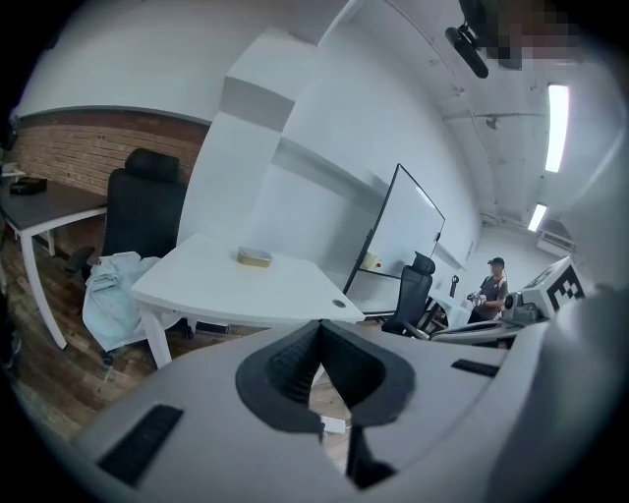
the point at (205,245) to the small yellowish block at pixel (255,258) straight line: 10.7in
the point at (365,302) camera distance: 69.3in
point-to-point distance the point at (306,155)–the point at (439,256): 104.6in
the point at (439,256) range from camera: 84.9in
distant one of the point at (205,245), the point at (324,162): The point at (324,162)
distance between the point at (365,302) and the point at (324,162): 63.4in
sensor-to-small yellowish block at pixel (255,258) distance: 25.1in
